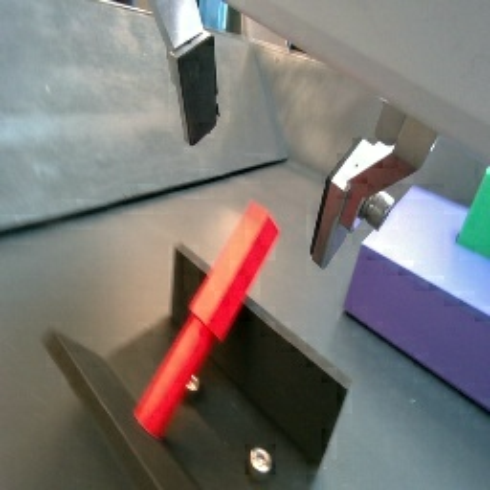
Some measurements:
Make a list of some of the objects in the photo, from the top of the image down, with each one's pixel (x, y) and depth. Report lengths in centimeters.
1. green block: [473, 234], 27.7 cm
2. purple block: [427, 293], 21.9 cm
3. red plastic peg: [215, 307], 14.7 cm
4. black metal bracket: [261, 387], 16.8 cm

